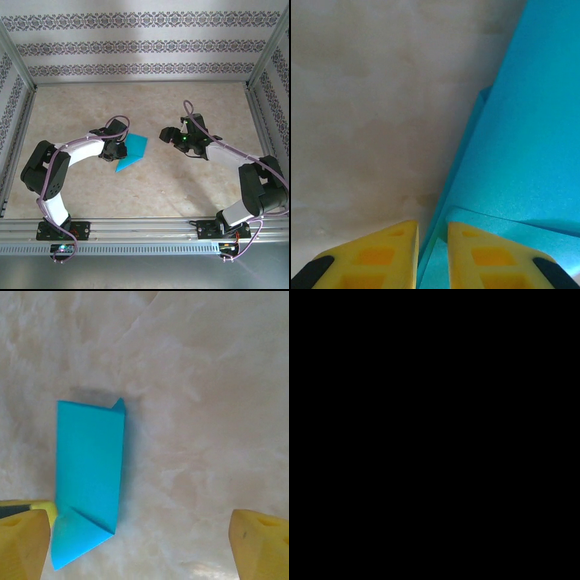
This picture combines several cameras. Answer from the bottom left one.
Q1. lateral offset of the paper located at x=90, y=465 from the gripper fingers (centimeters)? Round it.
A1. left 4

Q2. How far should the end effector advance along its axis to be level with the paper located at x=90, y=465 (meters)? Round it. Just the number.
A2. 0.12

